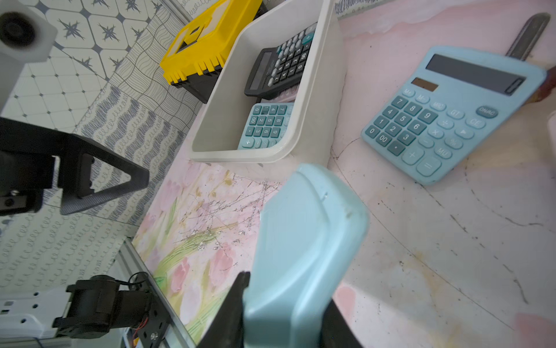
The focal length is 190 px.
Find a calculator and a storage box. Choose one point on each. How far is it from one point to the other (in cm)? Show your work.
Calculator: pixel (466, 88), depth ≈ 23.2 cm
Storage box: pixel (304, 146), depth ≈ 23.5 cm
Offset in the image plane ≈ 20.4 cm
Depth offset = 23.5 - 23.2 = 0.3 cm
Straight-line distance = √(offset in the image plane² + depth offset²) = √(20.4² + 0.3²) = 20.4 cm
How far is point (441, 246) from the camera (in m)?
0.211
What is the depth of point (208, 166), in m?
0.551
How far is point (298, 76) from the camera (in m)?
0.310
